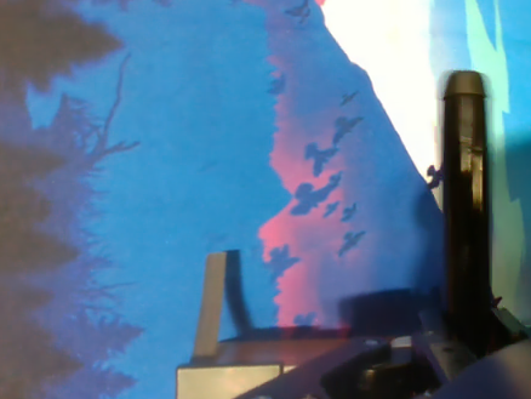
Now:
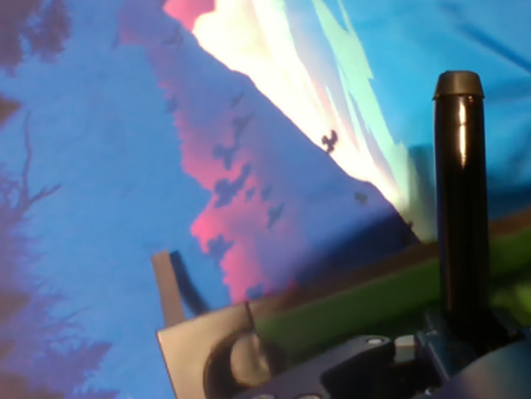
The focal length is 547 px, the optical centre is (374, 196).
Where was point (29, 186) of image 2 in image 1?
[109, 135]
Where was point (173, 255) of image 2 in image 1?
[232, 255]
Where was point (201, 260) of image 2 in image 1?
[259, 268]
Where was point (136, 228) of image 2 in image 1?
[202, 212]
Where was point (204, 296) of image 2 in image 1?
[250, 309]
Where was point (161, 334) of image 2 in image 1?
[181, 370]
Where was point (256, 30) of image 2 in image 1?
[392, 22]
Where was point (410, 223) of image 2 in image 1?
[498, 294]
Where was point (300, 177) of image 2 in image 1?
[390, 205]
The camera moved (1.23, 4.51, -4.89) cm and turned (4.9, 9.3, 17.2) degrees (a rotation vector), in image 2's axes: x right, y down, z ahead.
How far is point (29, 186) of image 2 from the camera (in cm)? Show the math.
Match in image 1: (109, 135)
Lens distortion: small
Without the rotation = (109, 135) rotated by (-4.9, -9.3, -17.2) degrees = (-10, 281)
Shift in y = 281 - 186 = 95 px
Pixels from centre = 281 - 196 = 85 px
Depth = (focal length · move down - pixels from centre · move ahead) / shift = (547 · 4.51 - 85 · (-4.89)) / 95 = (2466.97 - (-415.65)) / 95 = 2882.62 / 95 = 30.3 cm
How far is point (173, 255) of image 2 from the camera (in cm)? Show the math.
Match in image 1: (232, 255)
Lens distortion: small
Without the rotation = (232, 255) rotated by (-4.9, -9.3, -17.2) degrees = (164, 363)
Shift in y = 363 - 255 = 108 px
Pixels from centre = 363 - 196 = 167 px
Depth = (focal length · move down - pixels from centre · move ahead) / shift = (547 · 4.51 - 167 · (-4.89)) / 108 = (2466.97 - (-816.63)) / 108 = 3283.6 / 108 = 30.4 cm
